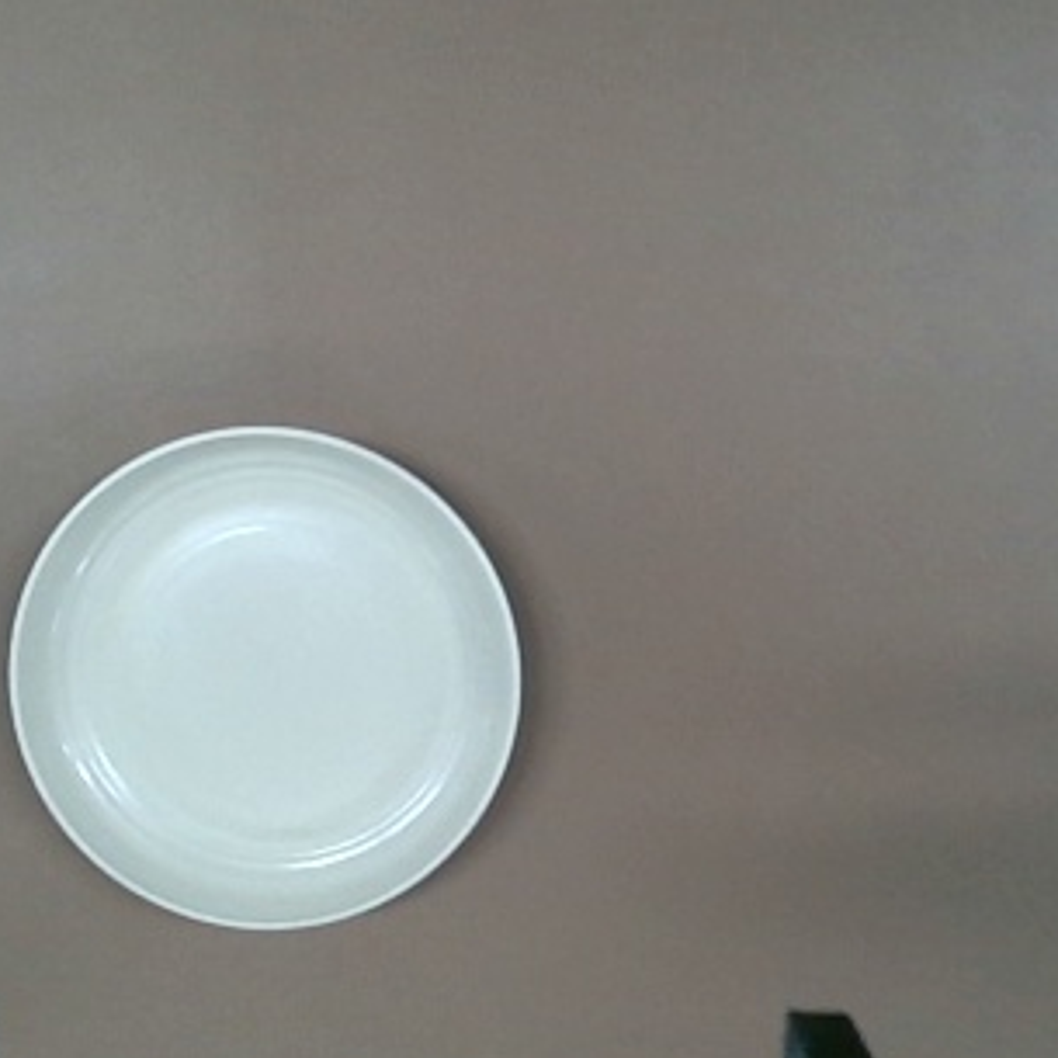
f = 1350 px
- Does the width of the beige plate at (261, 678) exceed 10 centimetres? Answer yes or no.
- yes
